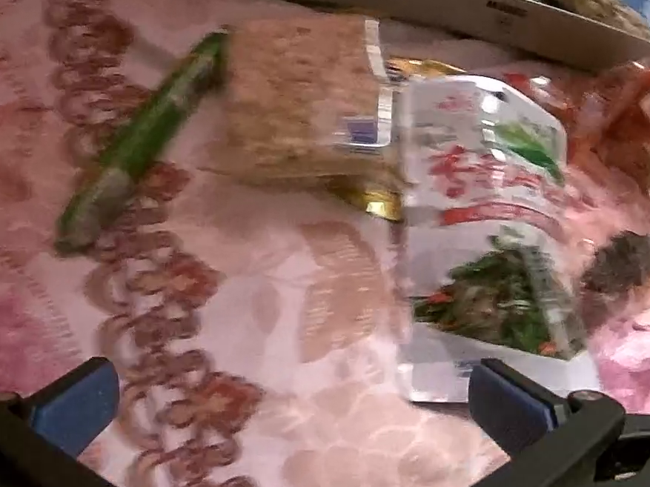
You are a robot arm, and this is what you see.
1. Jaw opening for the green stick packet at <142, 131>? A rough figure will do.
Close to 2 centimetres.
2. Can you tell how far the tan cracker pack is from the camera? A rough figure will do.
23 centimetres from the camera.
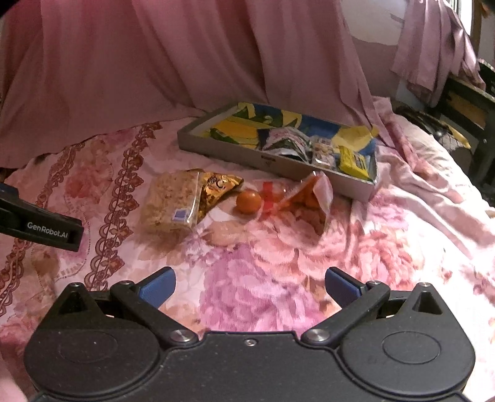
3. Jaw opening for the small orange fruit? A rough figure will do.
Close to 3 centimetres.
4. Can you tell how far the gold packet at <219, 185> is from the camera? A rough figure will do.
33 centimetres from the camera.
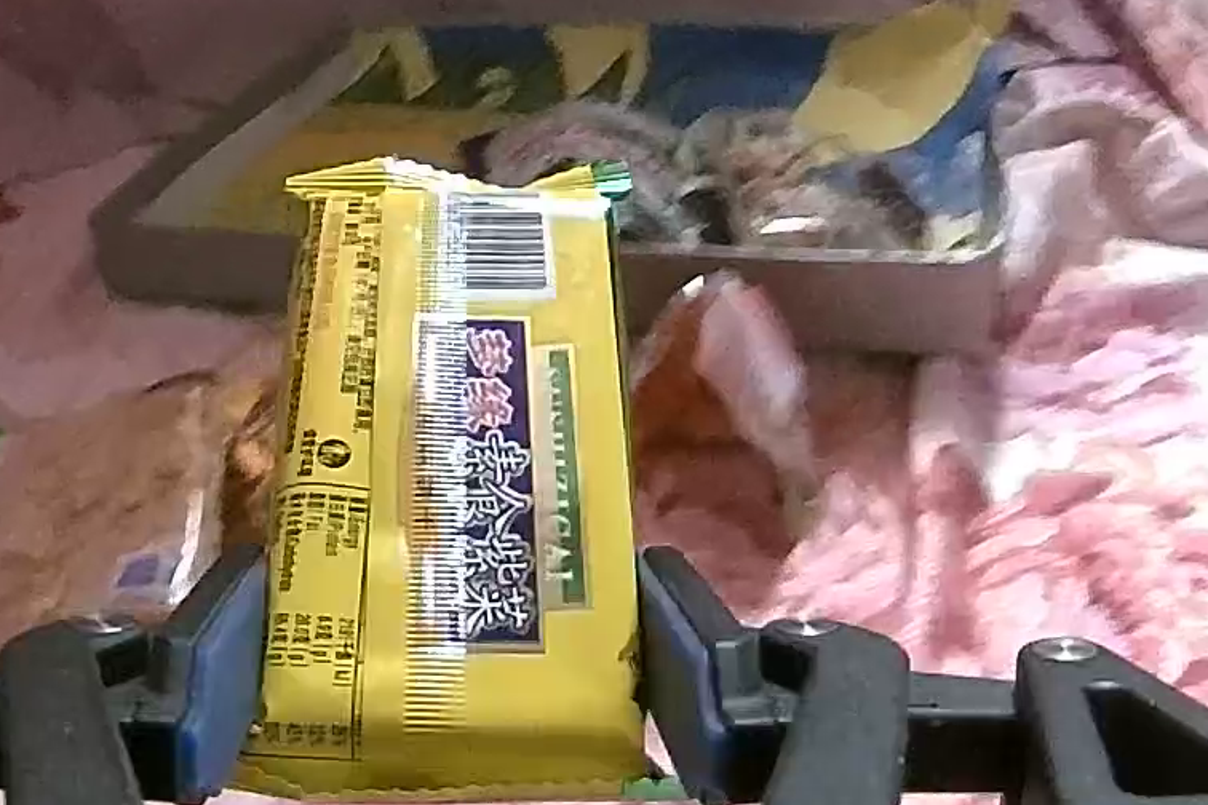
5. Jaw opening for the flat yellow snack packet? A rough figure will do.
Close to 4 centimetres.
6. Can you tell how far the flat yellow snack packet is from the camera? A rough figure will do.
14 centimetres from the camera.
